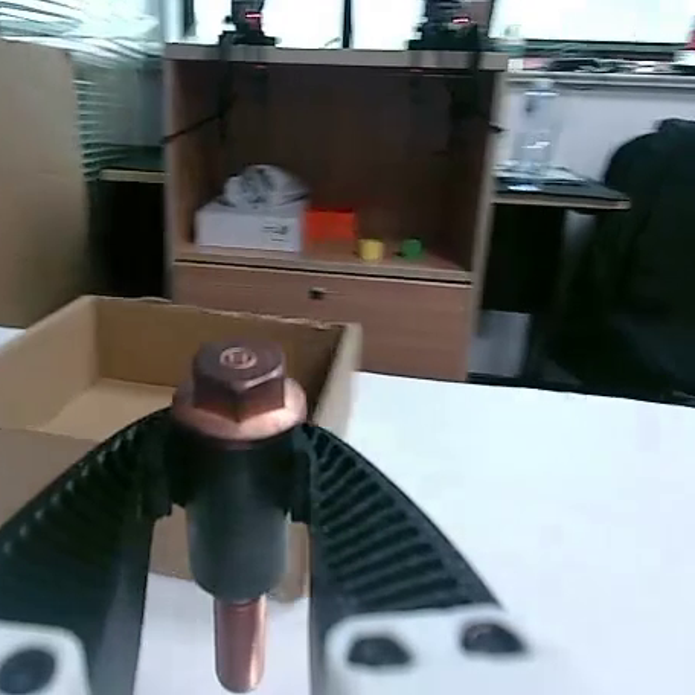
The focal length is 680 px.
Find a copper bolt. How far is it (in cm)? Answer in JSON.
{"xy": [240, 619], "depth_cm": 13.8}
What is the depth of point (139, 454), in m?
0.116
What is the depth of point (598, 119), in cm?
213.9
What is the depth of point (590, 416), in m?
0.393
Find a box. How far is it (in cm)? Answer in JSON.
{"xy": [95, 363], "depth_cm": 40.2}
